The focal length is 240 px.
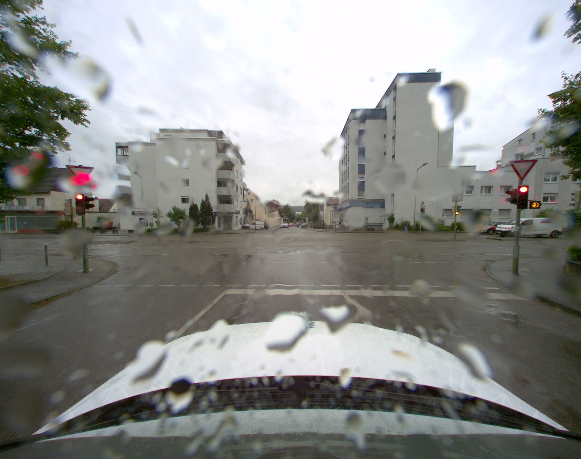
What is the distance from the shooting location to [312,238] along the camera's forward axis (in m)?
24.5

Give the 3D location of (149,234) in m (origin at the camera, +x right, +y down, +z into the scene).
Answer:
(-18.69, 0.67, 31.62)

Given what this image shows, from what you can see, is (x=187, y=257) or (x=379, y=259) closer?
(x=379, y=259)

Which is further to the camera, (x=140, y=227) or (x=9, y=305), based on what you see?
(x=140, y=227)

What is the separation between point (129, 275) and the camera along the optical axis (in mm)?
9189

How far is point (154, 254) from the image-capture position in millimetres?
16021

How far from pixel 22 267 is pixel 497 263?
21370 millimetres

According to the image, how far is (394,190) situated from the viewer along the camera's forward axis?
3421 centimetres

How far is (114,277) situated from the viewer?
902cm

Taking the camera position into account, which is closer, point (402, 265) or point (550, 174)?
point (402, 265)

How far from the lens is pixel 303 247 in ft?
59.4

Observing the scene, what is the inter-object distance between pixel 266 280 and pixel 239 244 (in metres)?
13.2

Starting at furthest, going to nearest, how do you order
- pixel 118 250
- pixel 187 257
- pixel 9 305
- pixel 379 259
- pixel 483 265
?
1. pixel 118 250
2. pixel 187 257
3. pixel 379 259
4. pixel 483 265
5. pixel 9 305

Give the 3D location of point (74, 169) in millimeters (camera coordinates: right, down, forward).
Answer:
(-8336, -2274, 9221)

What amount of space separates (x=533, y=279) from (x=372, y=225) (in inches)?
1305

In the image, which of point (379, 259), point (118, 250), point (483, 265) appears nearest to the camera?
point (483, 265)

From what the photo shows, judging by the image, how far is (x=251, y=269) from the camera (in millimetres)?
10012

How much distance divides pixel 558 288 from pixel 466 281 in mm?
1863

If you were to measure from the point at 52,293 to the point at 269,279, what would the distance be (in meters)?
5.65

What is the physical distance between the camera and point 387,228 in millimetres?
33602

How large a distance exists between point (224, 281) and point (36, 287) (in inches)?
202

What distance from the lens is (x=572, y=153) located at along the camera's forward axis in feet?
38.4

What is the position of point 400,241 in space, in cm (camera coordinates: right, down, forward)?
(1016, 105, 2173)
